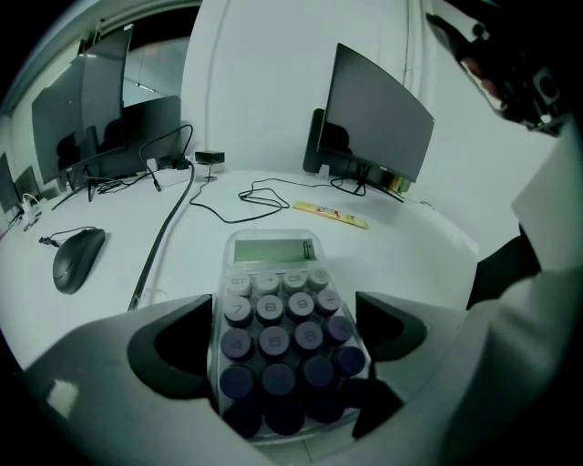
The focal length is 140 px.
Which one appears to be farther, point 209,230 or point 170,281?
point 209,230

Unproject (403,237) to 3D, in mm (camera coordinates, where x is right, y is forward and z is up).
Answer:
(251, 254, -12)

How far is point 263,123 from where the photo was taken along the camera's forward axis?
458 millimetres

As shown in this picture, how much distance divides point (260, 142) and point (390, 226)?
54.4 cm

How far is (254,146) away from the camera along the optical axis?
501 millimetres

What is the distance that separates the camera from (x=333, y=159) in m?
0.504

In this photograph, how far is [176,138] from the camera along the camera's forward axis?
0.320 m

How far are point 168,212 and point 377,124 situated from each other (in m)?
0.649

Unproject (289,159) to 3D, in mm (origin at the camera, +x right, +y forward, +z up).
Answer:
(-1, 572, 322)

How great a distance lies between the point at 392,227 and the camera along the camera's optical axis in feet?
0.937

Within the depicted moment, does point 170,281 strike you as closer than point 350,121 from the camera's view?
Yes

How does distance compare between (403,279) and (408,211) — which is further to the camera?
(408,211)

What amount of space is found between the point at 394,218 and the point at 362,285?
311 mm

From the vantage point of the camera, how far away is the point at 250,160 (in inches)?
20.74

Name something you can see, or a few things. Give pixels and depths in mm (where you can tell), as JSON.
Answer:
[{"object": "calculator", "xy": [271, 305]}, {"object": "dark monitor", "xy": [373, 117], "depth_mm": 347}]

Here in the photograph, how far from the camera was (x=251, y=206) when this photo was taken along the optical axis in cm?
24.9

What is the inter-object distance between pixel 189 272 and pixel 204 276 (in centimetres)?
1.8

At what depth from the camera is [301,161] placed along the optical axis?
1.935 feet
